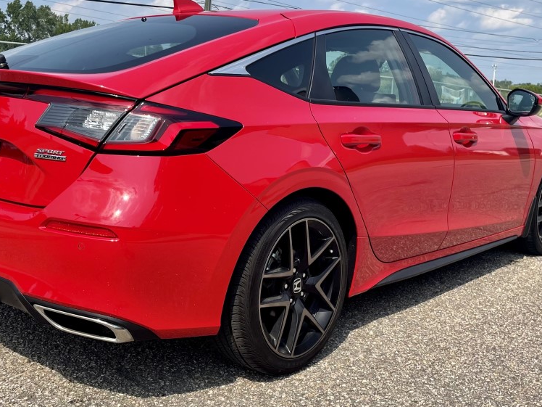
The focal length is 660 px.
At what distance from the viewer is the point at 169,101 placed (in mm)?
2300

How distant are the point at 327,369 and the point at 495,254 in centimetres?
280

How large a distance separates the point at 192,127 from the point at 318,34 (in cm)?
104

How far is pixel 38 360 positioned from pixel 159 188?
1.11 metres

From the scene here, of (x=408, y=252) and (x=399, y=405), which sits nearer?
(x=399, y=405)

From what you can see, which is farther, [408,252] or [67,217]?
[408,252]

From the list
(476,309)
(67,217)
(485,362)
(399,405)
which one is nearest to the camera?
(67,217)

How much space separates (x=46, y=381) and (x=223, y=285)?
0.84 metres

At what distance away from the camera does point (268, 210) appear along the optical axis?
2561 millimetres

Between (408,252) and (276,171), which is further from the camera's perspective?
(408,252)

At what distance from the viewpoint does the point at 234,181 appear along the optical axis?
2.41 meters

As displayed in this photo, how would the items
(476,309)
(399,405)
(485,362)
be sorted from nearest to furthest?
(399,405) → (485,362) → (476,309)

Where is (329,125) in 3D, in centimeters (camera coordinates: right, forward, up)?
(25, 288, 34)

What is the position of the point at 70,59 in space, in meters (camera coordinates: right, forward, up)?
(-0.83, 2.65, 0.60)

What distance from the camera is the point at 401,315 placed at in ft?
12.1

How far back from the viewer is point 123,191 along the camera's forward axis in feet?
7.22

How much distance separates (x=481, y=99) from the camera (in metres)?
4.31

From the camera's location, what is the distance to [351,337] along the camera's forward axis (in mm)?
3326

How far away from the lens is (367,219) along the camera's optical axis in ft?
10.3

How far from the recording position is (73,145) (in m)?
2.26

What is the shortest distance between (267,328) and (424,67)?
1878mm

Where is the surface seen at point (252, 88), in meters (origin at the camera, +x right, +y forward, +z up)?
(-0.07, 2.60, 0.46)

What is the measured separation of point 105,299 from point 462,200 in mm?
2380
